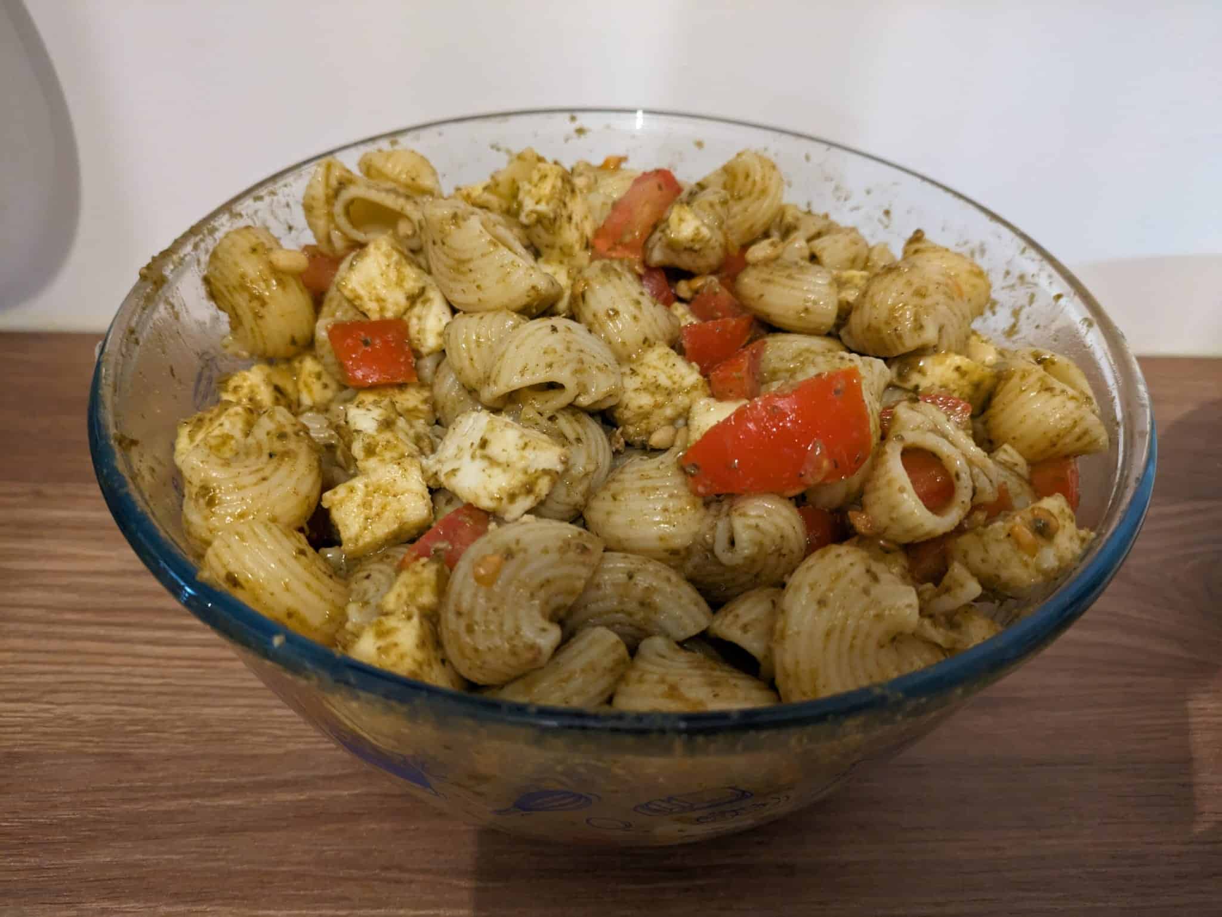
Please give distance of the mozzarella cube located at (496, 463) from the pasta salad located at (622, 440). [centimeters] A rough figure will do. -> The pasta salad located at (622, 440) lies at a distance from the mozzarella cube located at (496, 463) of about 5 cm.
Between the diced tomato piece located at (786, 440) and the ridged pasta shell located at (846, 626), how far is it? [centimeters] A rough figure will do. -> distance from the ridged pasta shell located at (846, 626) to the diced tomato piece located at (786, 440) is roughly 5 cm
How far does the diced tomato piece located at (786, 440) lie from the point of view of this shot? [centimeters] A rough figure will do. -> In camera coordinates, the diced tomato piece located at (786, 440) has a depth of 25 cm.
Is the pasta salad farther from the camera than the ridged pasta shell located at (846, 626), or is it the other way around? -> Of the pasta salad and the ridged pasta shell located at (846, 626), the camera is farther from the pasta salad.
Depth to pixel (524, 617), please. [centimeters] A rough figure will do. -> The camera is separated from pixel (524, 617) by 22 cm.
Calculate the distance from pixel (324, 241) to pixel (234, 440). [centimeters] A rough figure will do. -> The actual distance between pixel (324, 241) and pixel (234, 440) is close to 8 cm.
